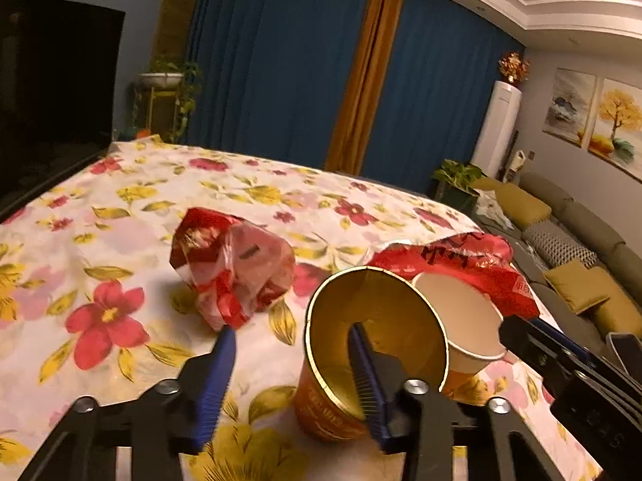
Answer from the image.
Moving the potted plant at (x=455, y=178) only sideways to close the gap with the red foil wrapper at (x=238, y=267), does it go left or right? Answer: left
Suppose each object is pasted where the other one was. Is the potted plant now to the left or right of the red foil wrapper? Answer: left
